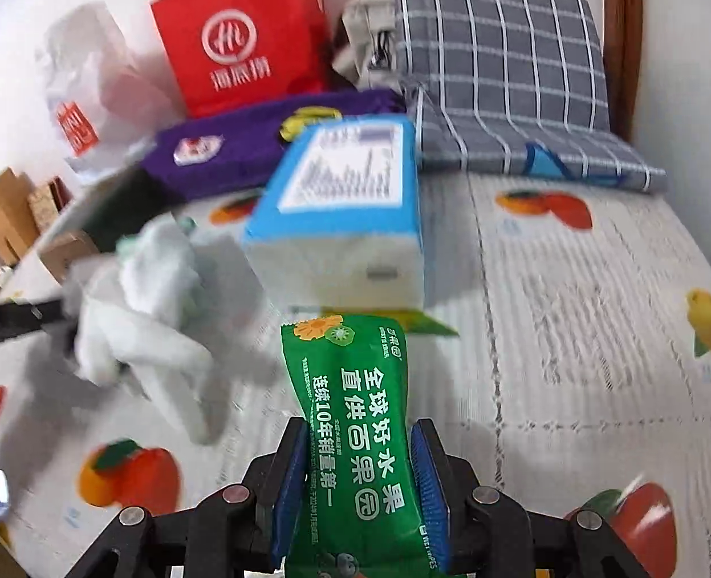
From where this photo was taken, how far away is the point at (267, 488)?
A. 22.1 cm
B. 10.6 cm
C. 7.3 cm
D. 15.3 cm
C. 7.3 cm
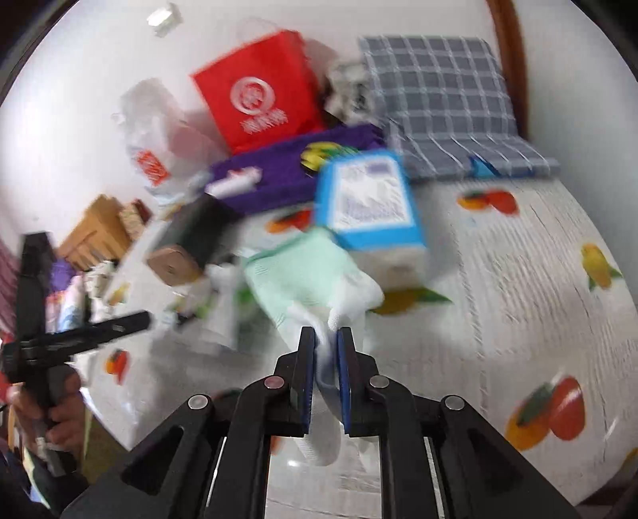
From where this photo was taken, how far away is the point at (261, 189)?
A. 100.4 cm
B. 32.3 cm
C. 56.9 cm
B. 32.3 cm
